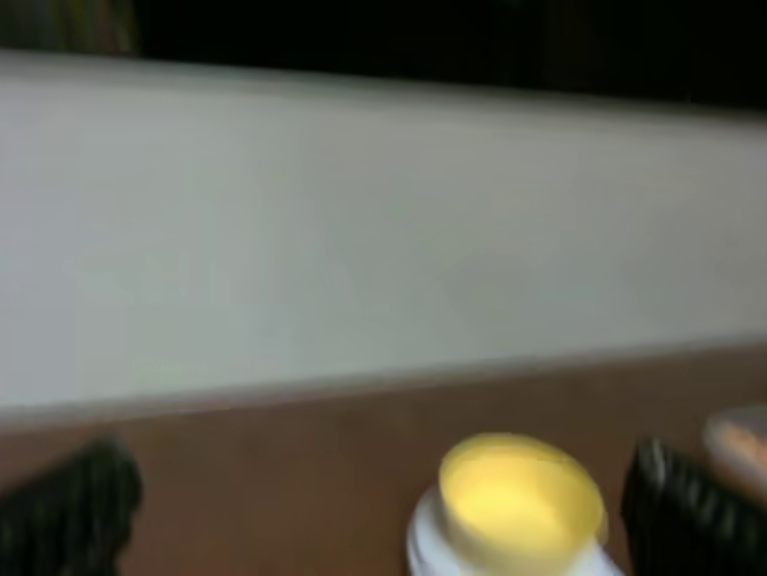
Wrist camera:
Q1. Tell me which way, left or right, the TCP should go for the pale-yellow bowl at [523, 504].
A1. Right

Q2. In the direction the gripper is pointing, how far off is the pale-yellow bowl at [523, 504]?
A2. Roughly 230 mm

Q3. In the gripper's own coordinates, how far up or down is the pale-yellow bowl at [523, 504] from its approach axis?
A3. Down: 271 mm

